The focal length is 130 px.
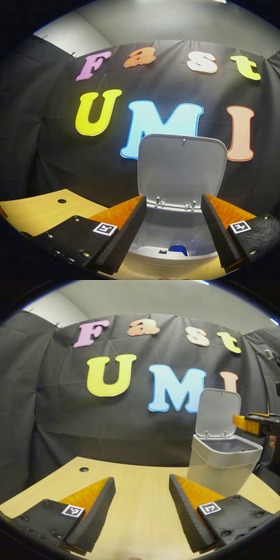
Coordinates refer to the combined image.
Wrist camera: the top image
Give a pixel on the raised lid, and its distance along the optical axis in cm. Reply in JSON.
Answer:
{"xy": [181, 167], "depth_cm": 23.6}

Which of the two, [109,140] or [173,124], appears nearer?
[173,124]

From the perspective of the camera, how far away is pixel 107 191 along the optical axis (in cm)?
60.4

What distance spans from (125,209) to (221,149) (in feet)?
0.70

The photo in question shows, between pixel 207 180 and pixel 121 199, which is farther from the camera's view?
pixel 121 199

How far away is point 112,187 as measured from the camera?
0.59 m

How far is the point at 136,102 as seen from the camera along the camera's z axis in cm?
60.8

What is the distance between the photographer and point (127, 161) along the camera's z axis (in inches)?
22.89

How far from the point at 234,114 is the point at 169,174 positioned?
1.586 feet

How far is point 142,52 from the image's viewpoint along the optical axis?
688mm

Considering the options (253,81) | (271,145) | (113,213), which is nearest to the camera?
(113,213)

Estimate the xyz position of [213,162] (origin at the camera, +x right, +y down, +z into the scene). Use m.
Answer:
(0.145, 0.053, 0.213)

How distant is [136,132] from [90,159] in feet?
1.02

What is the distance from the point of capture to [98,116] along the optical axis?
67.1 cm

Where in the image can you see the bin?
[169, 258]

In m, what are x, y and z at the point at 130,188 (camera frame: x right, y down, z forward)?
(-0.058, 0.261, 0.566)

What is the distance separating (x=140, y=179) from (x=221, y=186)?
417mm

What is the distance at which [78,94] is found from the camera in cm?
72.3

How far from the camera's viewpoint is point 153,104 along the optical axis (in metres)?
0.58
